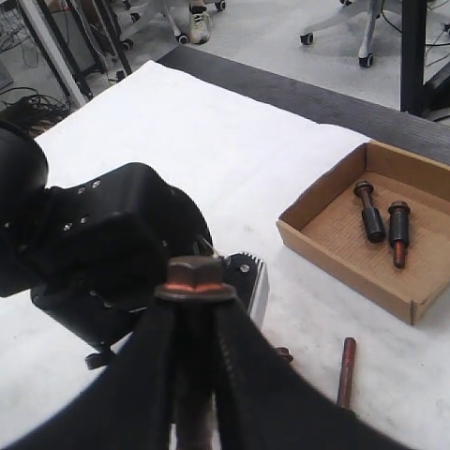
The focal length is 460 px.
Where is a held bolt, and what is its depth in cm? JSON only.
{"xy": [194, 277], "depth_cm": 10.7}
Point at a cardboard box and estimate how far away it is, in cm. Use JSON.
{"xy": [341, 267], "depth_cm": 43.0}
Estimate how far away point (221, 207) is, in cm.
57.0
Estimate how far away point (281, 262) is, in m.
0.488
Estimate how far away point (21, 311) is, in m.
0.549
